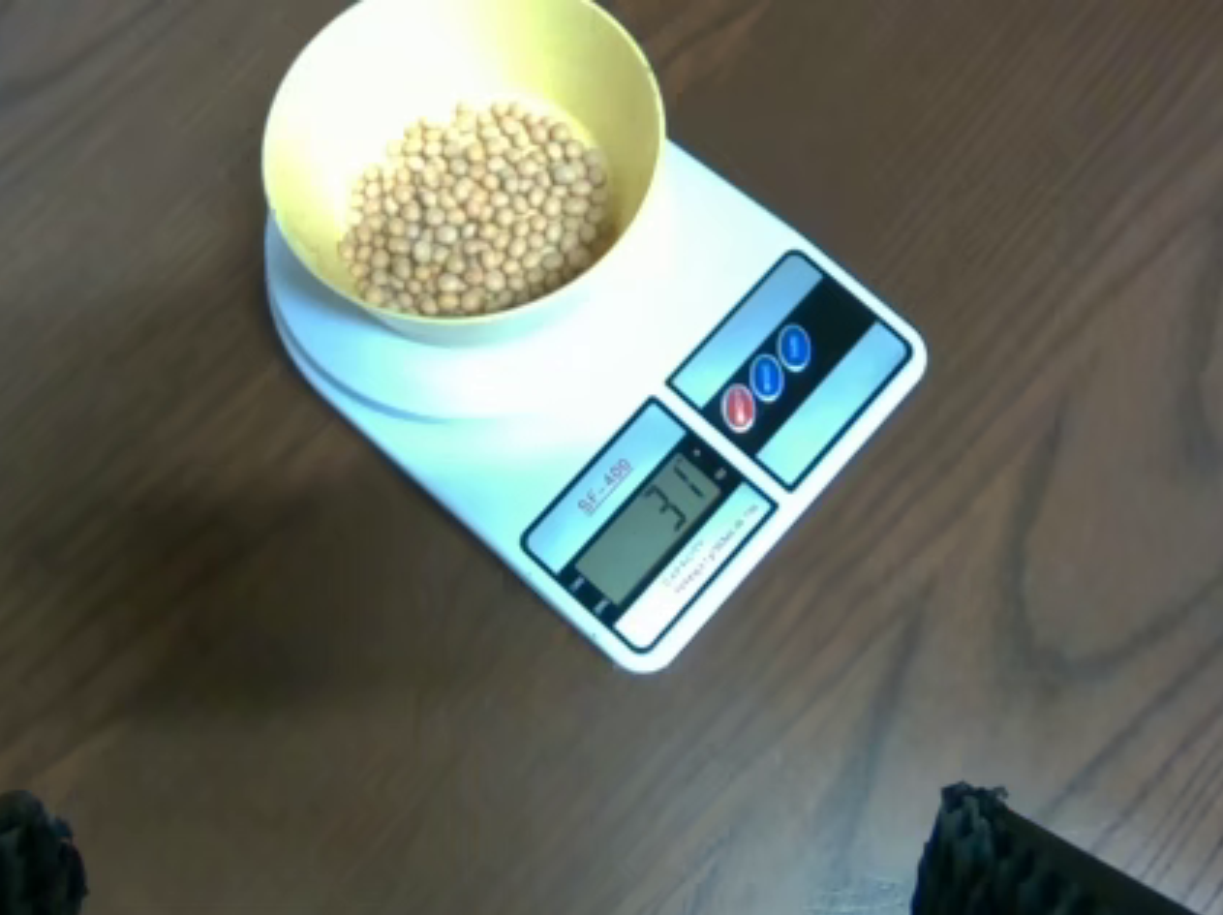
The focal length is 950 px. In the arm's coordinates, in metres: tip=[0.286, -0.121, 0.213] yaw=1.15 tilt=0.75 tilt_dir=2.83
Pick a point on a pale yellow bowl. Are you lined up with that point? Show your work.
Pale yellow bowl: pixel (416, 56)
Spot straight below the gripper: (572, 822)
Gap right in the picture ≈ -0.044 m
Gap up in the picture ≈ 0.241 m
Picture right, in the arm's axes = (cos(yaw), sin(yaw)) = (cos(1.15), sin(1.15)) = (0.408, 0.913)
Picture up, in the arm's axes = (-sin(yaw), cos(yaw)) = (-0.913, 0.408)
Move = gap right · picture right + gap up · picture up = -0.044 · (0.408, 0.913) + 0.241 · (-0.913, 0.408) = (-0.238, 0.058) m
Goal = tip + move = (0.286, -0.121) + (-0.238, 0.058) = (0.048, -0.063) m
Distance to move = √((-0.238)² + 0.058²) = 0.245 m
Lined up (within 0.02 m)? 0.245 ≥ 0.02, so no
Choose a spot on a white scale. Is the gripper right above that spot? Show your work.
White scale: pixel (628, 440)
Spot straight below the gripper: (572, 822)
Gap right in the picture ≈ 0.021 m
Gap up in the picture ≈ 0.122 m
Picture right, in the arm's axes = (cos(yaw), sin(yaw)) = (cos(1.15), sin(1.15)) = (0.408, 0.913)
Picture up, in the arm's axes = (-sin(yaw), cos(yaw)) = (-0.913, 0.408)
Move = gap right · picture right + gap up · picture up = 0.021 · (0.408, 0.913) + 0.122 · (-0.913, 0.408) = (-0.103, 0.069) m
Goal = tip + move = (0.286, -0.121) + (-0.103, 0.069) = (0.183, -0.052) m
Distance to move = √((-0.103)² + 0.069²) = 0.124 m
Lined up (within 0.02 m)? 0.124 ≥ 0.02, so no
